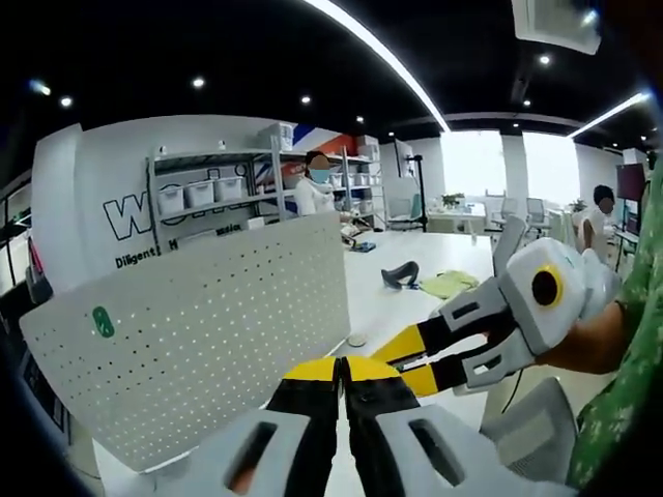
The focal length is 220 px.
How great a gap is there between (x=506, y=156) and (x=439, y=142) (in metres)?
1.89

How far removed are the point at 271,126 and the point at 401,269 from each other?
262.9cm

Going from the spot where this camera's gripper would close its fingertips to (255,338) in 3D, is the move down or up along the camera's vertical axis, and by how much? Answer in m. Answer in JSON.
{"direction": "down", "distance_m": 0.106}

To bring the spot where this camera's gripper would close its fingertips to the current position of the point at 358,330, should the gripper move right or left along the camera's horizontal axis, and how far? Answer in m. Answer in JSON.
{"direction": "right", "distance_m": 0.071}

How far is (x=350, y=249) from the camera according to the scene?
1.57 metres

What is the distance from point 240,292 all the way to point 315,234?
205 millimetres

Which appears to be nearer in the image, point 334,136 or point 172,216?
point 172,216

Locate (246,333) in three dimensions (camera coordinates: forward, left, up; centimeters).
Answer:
(34.8, 16.2, -14.3)

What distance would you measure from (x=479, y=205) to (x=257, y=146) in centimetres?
451.4

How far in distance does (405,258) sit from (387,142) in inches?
215.99

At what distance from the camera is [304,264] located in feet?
1.48

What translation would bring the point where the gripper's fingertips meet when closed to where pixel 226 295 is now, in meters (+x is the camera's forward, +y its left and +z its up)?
(0.193, 0.175, -0.017)

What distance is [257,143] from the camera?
2.73 metres

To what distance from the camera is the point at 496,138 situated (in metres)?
3.90

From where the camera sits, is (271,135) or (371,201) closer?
(271,135)

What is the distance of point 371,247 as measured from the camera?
1517 mm

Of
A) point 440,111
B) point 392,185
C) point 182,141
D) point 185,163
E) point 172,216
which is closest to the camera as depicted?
point 172,216

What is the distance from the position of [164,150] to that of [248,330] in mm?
2069

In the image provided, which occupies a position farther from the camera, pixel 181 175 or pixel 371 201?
pixel 371 201

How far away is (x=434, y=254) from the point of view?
1.26 meters

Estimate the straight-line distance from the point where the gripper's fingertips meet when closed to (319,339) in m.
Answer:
0.42

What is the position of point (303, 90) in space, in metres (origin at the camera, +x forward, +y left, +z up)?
(2.670, 0.523, 2.517)

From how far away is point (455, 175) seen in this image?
4929 mm

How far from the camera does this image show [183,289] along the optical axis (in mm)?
258

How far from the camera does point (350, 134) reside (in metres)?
4.53

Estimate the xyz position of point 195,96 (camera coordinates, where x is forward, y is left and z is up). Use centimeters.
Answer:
(181.9, 182.3, 201.9)

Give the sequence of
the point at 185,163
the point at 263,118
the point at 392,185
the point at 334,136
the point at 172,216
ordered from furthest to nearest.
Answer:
1. the point at 392,185
2. the point at 334,136
3. the point at 263,118
4. the point at 185,163
5. the point at 172,216
